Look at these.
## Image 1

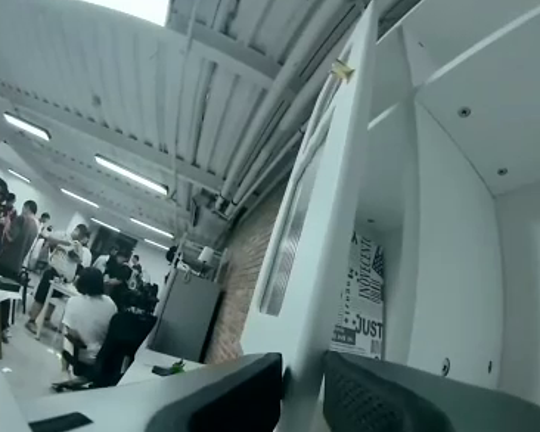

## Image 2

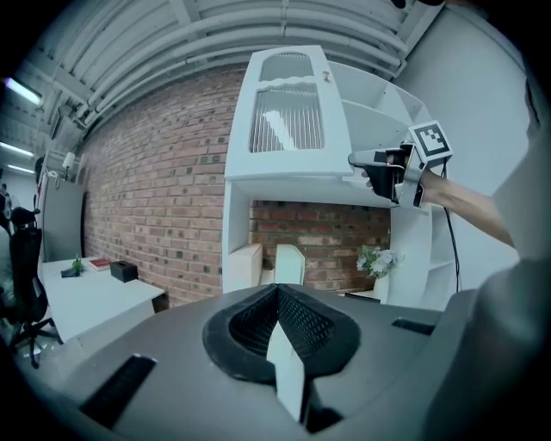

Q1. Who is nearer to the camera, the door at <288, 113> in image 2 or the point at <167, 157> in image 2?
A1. door at <288, 113> in image 2

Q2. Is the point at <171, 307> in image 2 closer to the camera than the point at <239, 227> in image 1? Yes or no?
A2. Yes

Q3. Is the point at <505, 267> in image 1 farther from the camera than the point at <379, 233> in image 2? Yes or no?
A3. No

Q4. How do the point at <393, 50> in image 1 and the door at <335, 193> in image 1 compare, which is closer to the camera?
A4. door at <335, 193> in image 1

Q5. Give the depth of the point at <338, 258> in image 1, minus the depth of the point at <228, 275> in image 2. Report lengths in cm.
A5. -18.0

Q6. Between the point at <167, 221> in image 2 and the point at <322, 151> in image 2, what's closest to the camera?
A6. point at <322, 151> in image 2

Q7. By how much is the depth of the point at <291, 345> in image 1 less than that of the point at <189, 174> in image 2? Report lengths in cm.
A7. 52.1

